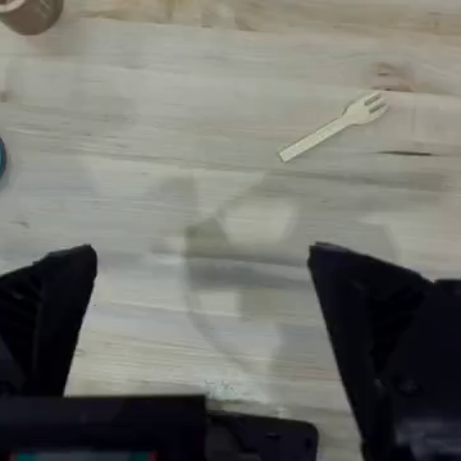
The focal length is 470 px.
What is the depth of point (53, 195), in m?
0.477
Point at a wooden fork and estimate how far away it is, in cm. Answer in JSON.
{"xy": [365, 109], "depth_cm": 45.3}
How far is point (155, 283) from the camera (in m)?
0.477
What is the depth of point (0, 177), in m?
0.480
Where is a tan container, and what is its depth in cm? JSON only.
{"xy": [30, 24], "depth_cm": 44.8}
